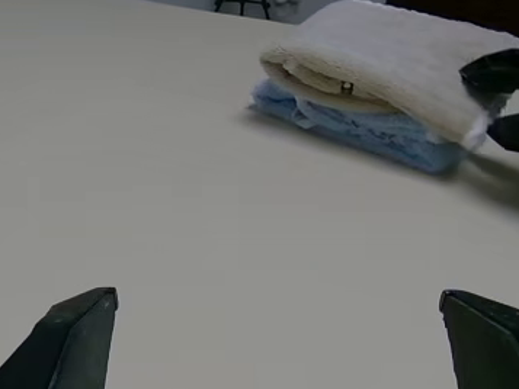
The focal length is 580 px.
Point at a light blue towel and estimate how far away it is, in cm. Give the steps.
Location: (371, 138)
Edges: (255, 88), (460, 160)
Apparent size = √((460 − 255)² + (160 − 88)²) = 217 px
True size ≈ 17.5 cm
Distance from the camera = focal length × true size ÷ apparent size = 580 × 17.5 ÷ 217 = 46.8 cm
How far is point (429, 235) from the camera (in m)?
0.336
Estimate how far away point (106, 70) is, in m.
0.596
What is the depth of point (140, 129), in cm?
46.2
